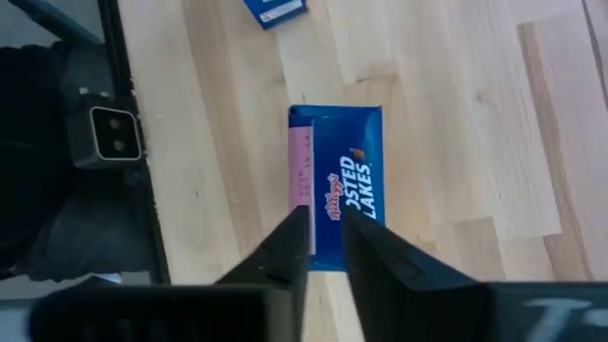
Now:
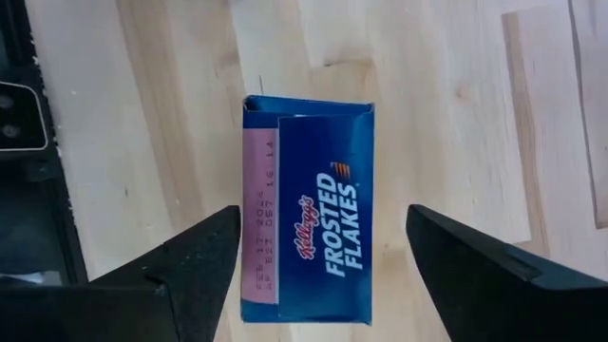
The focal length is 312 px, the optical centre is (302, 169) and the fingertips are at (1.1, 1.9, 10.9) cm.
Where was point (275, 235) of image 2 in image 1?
[311, 202]
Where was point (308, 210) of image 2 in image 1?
[334, 183]
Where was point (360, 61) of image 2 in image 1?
[387, 76]
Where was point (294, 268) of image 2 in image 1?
[326, 227]
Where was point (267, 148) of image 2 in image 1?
[305, 140]
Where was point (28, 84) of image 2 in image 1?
[129, 110]
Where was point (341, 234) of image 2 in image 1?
[360, 201]
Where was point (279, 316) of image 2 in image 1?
[316, 264]
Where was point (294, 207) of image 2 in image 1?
[325, 182]
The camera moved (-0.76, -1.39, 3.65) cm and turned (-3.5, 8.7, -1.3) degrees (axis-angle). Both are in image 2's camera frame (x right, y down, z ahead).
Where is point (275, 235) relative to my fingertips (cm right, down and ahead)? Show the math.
In image 1: (311, 202)
Lens distortion: small
With the camera's turn undone = (311, 202) rotated by (3.5, -8.7, 1.3) degrees = (263, 183)
Disparity in y = 183 - 235 = -52 px
Pixels from centre = 183 - 169 = 14 px
Depth = (focal length × move down - pixels from centre × move ahead) / disparity = (312 × (-1.39) - 14 × 3.65) / (-52) = (-433.68 - 51.1) / (-52) = -484.78 / (-52) = 9.3 cm
Right of the camera = (x - centre x) × depth / focal length = (275 - 302) × 9.3 / 312 = -0.8 cm
Down from the camera = (y - centre y) × depth / focal length = (235 - 169) × 9.3 / 312 = 2.0 cm
From the fingertips = (right, down, depth) - fingertips = (-0.8, 2.0, 9.3) - (1.1, 1.9, 10.9) = (-1.9, 0.1, -1.6) cm
Between the fingers? yes
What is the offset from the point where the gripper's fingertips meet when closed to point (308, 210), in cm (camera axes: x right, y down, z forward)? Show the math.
In image 1: (334, 183)
Lens distortion: small
With the camera's turn undone = (334, 183) rotated by (3.5, -8.7, 1.3) degrees = (286, 164)
Disparity in y = 164 - 210 = -46 px
Pixels from centre = 164 - 169 = -5 px
Depth = (focal length × move down - pixels from centre × move ahead) / disparity = (312 × (-1.39) - (-5) × 3.65) / (-46) = (-433.68 - (-18.25)) / (-46) = -415.43 / (-46) = 9.0 cm
Right of the camera = (x - centre x) × depth / focal length = (308 - 302) × 9.0 / 312 = 0.2 cm
Down from the camera = (y - centre y) × depth / focal length = (210 - 169) × 9.0 / 312 = 1.2 cm
From the fingertips = (right, down, depth) - fingertips = (0.2, 1.2, 9.0) - (1.1, 1.9, 10.9) = (-0.9, -0.7, -1.9) cm
Between the fingers? maybe
